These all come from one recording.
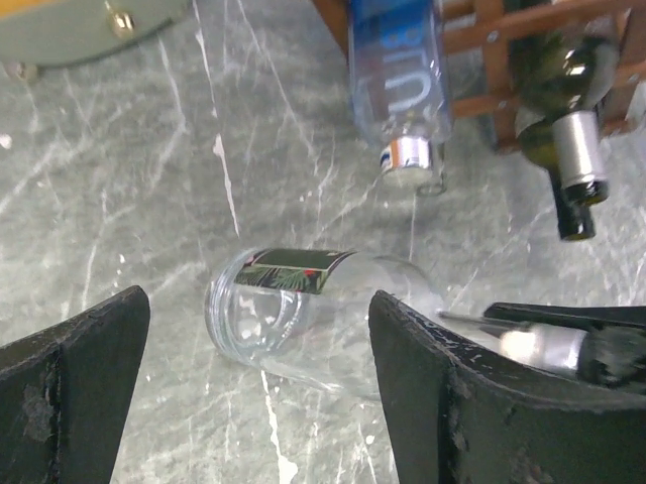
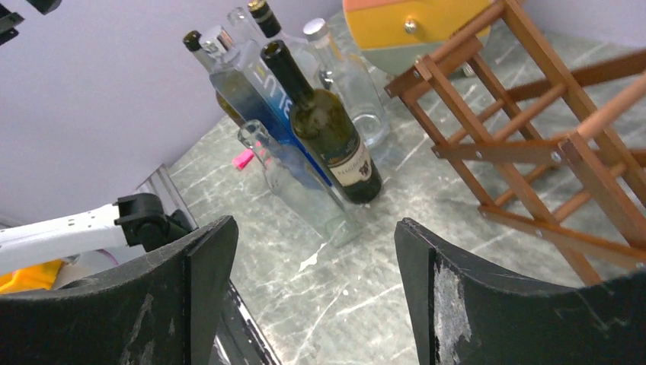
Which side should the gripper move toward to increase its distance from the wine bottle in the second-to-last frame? left
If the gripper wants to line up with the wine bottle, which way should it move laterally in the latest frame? left
